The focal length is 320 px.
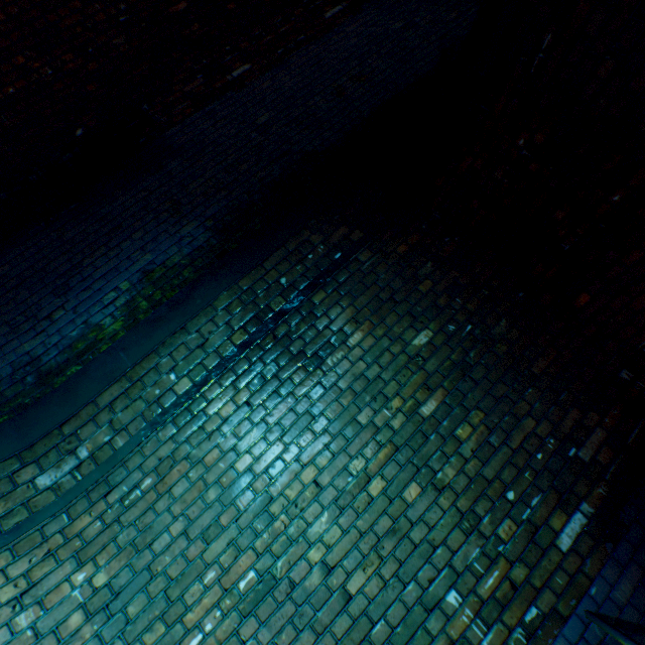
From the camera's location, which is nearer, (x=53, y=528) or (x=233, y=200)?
(x=53, y=528)

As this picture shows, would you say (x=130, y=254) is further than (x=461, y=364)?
Yes

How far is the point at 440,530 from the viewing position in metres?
2.10

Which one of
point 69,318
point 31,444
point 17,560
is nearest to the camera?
point 17,560

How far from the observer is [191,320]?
2.69m

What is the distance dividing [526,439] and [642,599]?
1.02 m

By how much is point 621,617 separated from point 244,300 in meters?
3.21

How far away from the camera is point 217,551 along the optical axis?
2.11 m

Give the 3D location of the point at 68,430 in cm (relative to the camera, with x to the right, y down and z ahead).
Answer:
(-190, 81, 241)

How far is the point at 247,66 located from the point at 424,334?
3671 mm

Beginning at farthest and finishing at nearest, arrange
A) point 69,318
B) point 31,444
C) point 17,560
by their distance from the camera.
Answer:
point 69,318
point 31,444
point 17,560

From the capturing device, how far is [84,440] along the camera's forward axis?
238cm

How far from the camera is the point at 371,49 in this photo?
3775 mm

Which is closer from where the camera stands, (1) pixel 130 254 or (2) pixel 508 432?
(2) pixel 508 432

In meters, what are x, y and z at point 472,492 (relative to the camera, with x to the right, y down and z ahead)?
(1.00, 1.14, 2.16)

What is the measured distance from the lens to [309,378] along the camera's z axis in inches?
97.5

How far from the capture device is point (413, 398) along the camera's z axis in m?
2.39

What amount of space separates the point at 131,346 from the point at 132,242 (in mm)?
1025

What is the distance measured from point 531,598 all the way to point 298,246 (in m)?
2.94

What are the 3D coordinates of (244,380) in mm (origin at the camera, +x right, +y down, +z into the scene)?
(-604, 448, 2494)

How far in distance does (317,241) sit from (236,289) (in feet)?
2.77

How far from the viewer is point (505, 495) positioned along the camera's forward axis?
215cm

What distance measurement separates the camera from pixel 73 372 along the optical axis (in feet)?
8.45
